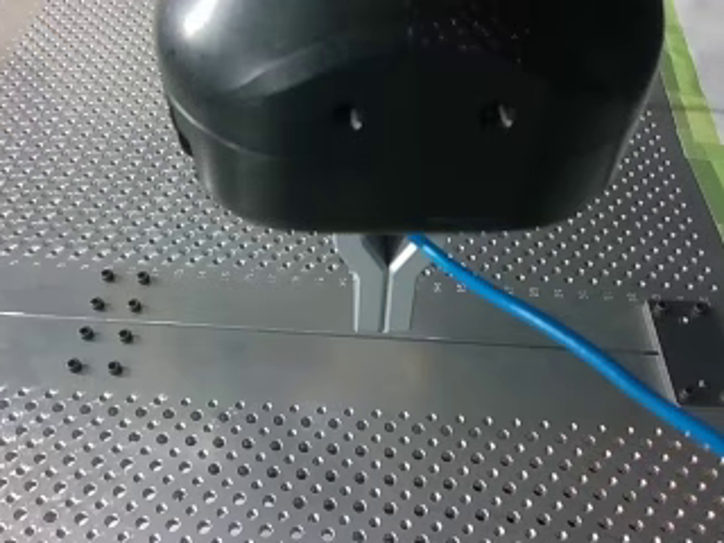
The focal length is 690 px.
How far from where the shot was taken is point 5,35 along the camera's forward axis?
2.640 feet

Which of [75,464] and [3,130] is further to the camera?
[3,130]

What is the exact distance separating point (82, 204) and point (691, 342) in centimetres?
53.0

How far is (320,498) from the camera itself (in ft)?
1.479

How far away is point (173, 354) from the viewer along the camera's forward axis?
0.520 m

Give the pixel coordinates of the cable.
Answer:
(566, 347)

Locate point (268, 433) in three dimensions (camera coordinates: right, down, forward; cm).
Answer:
(-6.7, 11.6, 48.5)

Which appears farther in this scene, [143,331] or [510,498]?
[143,331]

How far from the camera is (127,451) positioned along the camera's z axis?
0.465m

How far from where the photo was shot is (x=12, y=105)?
71.6 cm

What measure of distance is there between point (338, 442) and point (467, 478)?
9.1 centimetres

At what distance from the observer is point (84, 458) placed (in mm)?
461

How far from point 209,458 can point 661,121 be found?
57.7 centimetres

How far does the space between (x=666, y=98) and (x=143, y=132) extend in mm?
557

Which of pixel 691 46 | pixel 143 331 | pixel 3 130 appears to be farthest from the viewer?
pixel 691 46

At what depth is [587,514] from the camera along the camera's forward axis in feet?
1.494

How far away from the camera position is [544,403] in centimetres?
51.0

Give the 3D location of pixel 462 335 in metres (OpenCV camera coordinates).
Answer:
(0.079, 0.051, 0.547)
